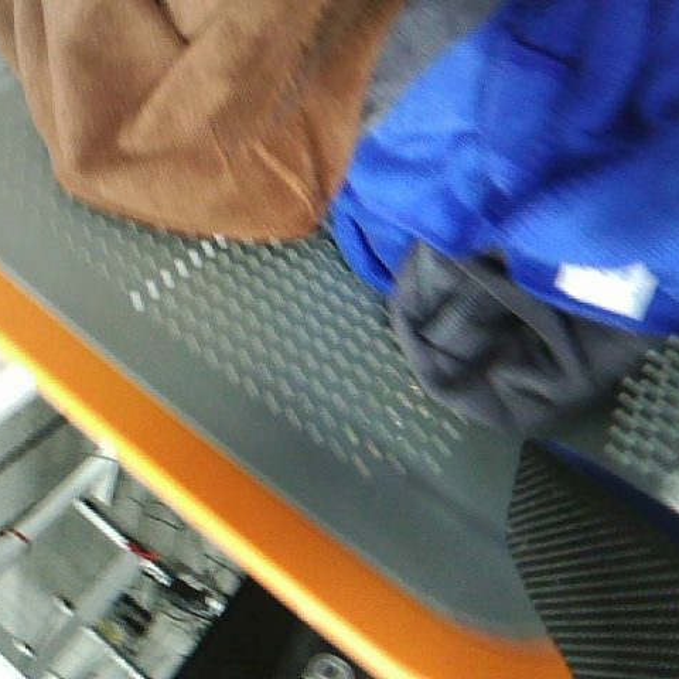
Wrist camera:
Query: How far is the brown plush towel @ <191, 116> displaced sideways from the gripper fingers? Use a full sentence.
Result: Taken left-right from the claw, the brown plush towel @ <191, 116> is located 1.5 cm to the left.
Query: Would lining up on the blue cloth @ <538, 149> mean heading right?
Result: Yes.
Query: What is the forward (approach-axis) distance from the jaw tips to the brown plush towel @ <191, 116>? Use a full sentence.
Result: For the fingertips to be even with the brown plush towel @ <191, 116>, the arm must advance 17.0 cm.
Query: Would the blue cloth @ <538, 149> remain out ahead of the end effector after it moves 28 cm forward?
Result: No.
